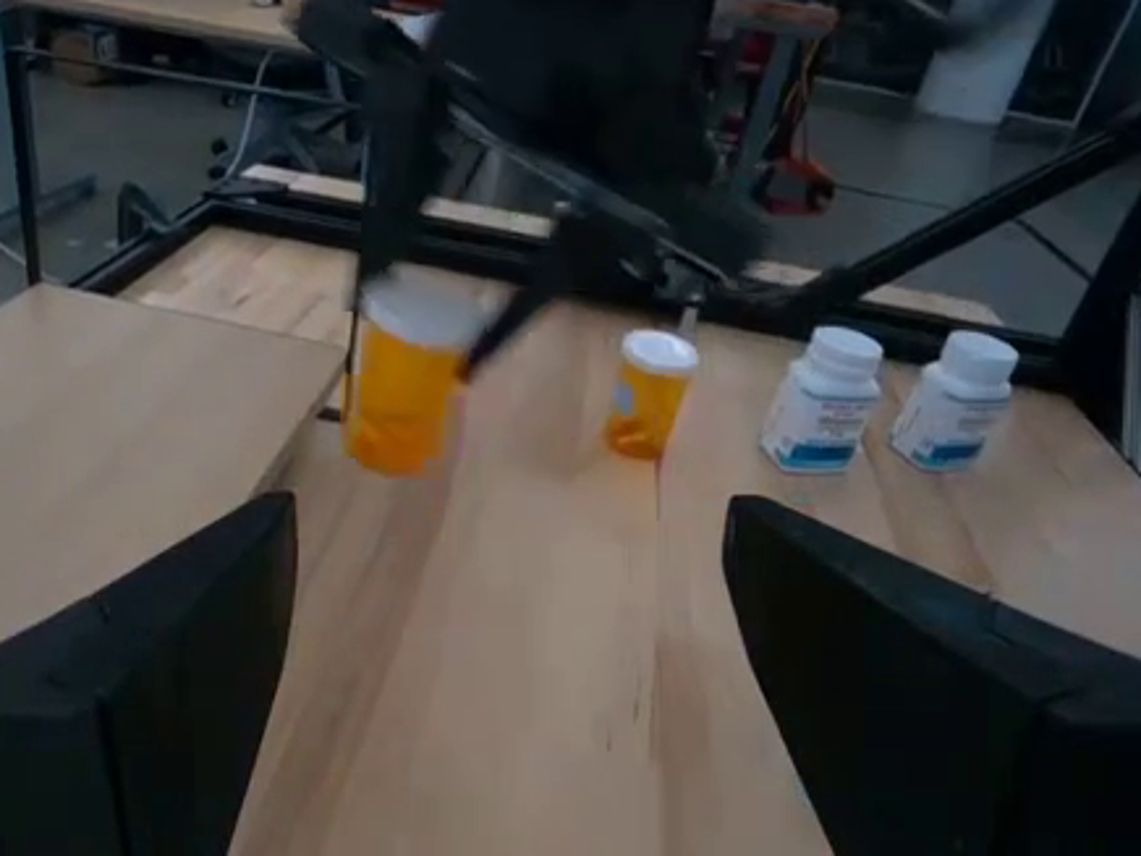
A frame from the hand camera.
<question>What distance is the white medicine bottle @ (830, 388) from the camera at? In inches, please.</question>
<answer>Somewhere near 19.4 inches.</answer>
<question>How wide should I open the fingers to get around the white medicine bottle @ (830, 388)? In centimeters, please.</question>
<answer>The white medicine bottle @ (830, 388): about 5.3 centimeters.</answer>
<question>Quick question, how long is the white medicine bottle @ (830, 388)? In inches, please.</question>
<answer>Roughly 3.6 inches at its longest.</answer>
